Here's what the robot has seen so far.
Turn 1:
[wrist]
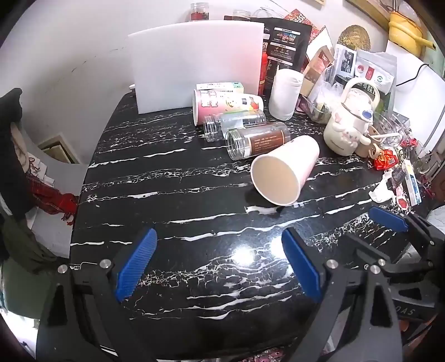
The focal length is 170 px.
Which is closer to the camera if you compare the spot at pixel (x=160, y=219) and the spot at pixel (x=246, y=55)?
spot at pixel (x=160, y=219)
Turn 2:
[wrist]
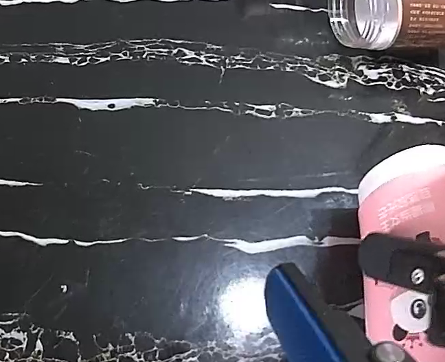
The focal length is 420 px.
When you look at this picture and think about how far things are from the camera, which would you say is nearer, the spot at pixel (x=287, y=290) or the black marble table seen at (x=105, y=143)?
spot at pixel (x=287, y=290)
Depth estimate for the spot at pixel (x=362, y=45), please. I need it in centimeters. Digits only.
28
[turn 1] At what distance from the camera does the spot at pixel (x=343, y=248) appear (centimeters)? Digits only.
11
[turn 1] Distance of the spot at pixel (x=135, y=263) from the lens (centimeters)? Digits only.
8
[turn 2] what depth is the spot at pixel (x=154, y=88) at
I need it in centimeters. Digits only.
25
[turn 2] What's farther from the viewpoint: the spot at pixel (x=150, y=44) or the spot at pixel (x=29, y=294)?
spot at pixel (x=150, y=44)
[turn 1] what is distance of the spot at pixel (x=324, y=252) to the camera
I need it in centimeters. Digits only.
22
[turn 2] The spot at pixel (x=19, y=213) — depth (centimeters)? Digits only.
21
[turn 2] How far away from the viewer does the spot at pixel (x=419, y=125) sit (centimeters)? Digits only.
28
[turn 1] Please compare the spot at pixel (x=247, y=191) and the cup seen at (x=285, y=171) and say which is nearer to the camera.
cup seen at (x=285, y=171)
